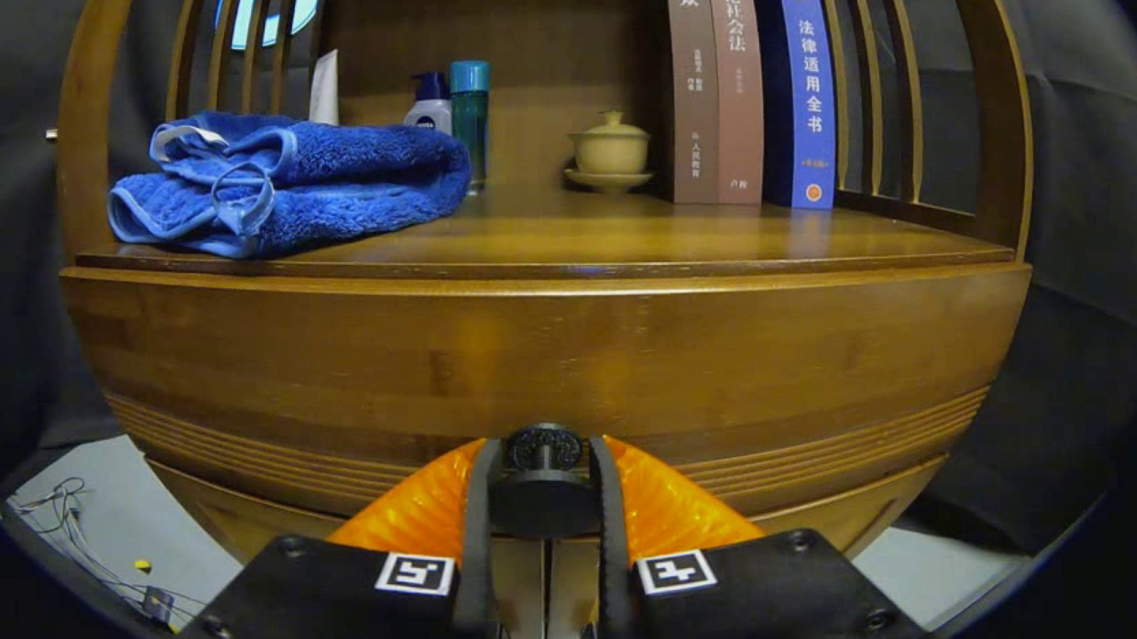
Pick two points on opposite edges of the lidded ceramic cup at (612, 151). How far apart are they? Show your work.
Actual span ≈ 6.7 cm
Edges: (573, 144), (646, 158)
Apparent span = √((646 − 573)² + (158 − 144)²) = 74 px
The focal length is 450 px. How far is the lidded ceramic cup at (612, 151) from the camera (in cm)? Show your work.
Depth = focal length × actual span ÷ apparent span = 450 × 6.7 ÷ 74 = 40.7 cm
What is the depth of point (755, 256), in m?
0.160
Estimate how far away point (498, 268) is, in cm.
15.4
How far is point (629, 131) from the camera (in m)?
0.382
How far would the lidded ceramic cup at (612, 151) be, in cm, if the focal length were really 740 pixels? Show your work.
Depth = focal length × actual span ÷ apparent span = 740 × 6.7 ÷ 74 = 67.0 cm
